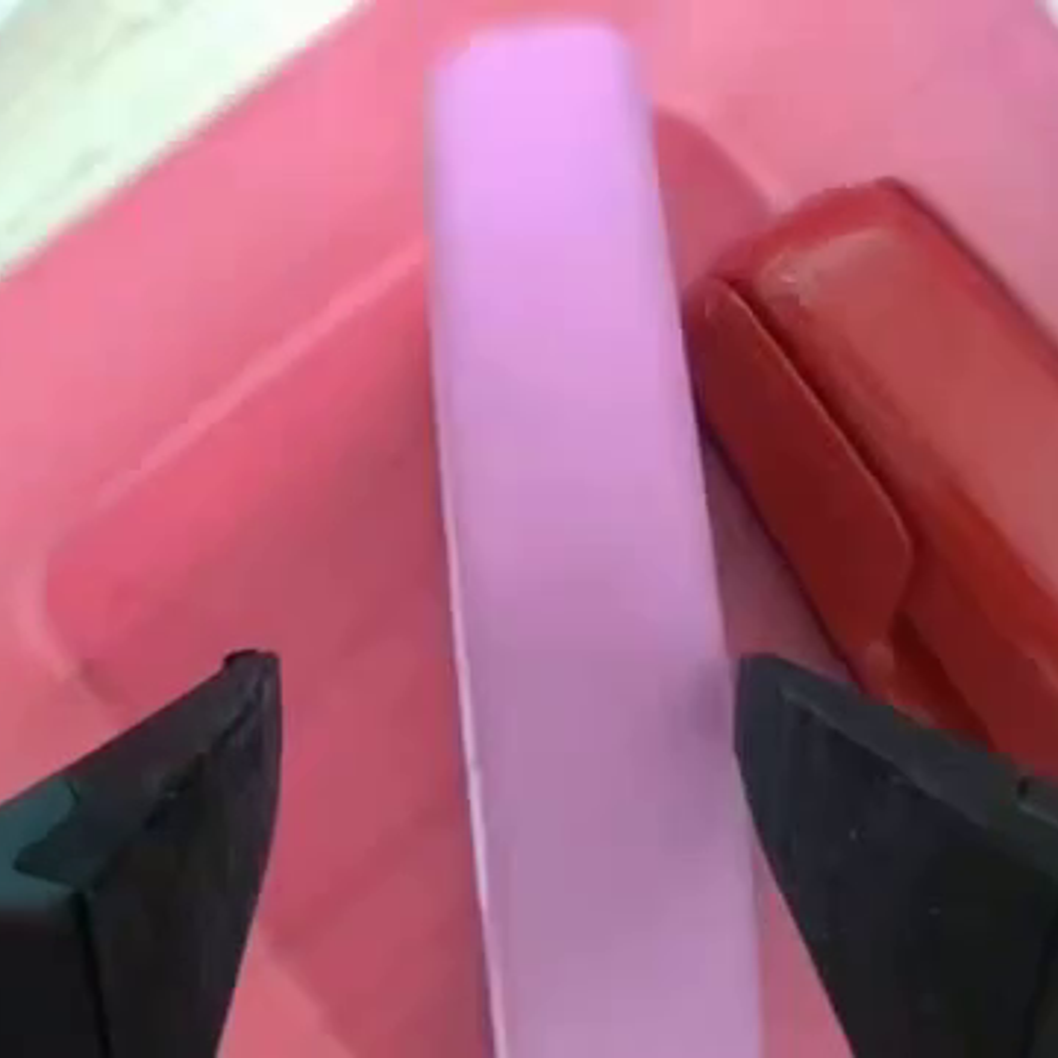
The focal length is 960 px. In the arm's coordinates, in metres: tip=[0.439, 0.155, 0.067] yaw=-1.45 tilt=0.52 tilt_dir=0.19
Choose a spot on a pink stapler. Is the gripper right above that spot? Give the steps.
Pink stapler: at (556, 530)
Going straight down, the gripper lands at: (517, 703)
Gap right in the picture ≈ 0.004 m
Gap up in the picture ≈ 0.020 m
Picture right, in the arm's axes = (cos(yaw), sin(yaw)) = (cos(-1.45), sin(-1.45)) = (0.121, -0.993)
Picture up, in the arm's axes = (-sin(yaw), cos(yaw)) = (0.993, 0.121)
Move = gap right × picture right + gap up × picture up = 0.004 × (0.121, -0.993) + 0.020 × (0.993, 0.121) = (0.020, -0.002) m
New position = tip + move = (0.439, 0.155) + (0.020, -0.002) = (0.459, 0.153) m
Distance to move = √(0.020² + (-0.002)²) = 0.02010 m
Lined up (within 0.02 m)? 0.02010 ≥ 0.02, so no
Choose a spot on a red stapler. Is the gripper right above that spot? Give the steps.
Red stapler: at (983, 530)
Going straight down, the gripper lands at: (517, 703)
Gap right in the picture ≈ 0.062 m
Gap up in the picture ≈ 0.022 m
Picture right, in the arm's axes = (cos(yaw), sin(yaw)) = (cos(-1.45), sin(-1.45)) = (0.121, -0.993)
Picture up, in the arm's axes = (-sin(yaw), cos(yaw)) = (0.993, 0.121)
Move = gap right × picture right + gap up × picture up = 0.062 × (0.121, -0.993) + 0.022 × (0.993, 0.121) = (0.029, -0.059) m
New position = tip + move = (0.439, 0.155) + (0.029, -0.059) = (0.468, 0.096) m
Distance to move = √(0.029² + (-0.059)²) = 0.066 m
Lined up (within 0.02 m)? 0.066 ≥ 0.02, so no
